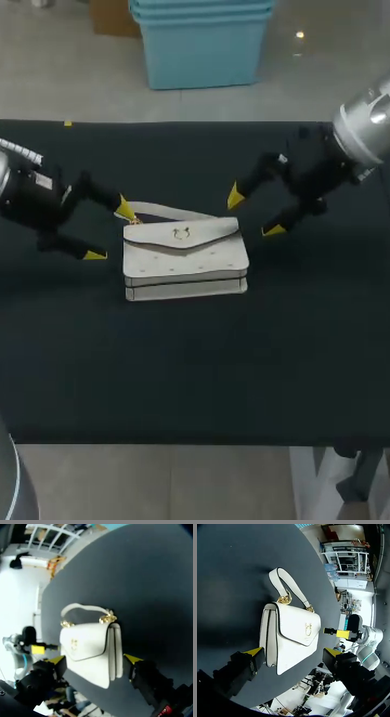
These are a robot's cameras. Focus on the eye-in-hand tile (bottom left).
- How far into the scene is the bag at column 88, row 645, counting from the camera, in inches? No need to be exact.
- About 6in.
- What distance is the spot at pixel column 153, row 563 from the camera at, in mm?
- About 117mm.
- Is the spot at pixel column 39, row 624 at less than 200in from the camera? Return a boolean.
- True
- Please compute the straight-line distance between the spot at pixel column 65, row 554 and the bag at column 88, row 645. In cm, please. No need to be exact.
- About 334cm.
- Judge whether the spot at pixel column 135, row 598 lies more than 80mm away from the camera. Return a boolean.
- True
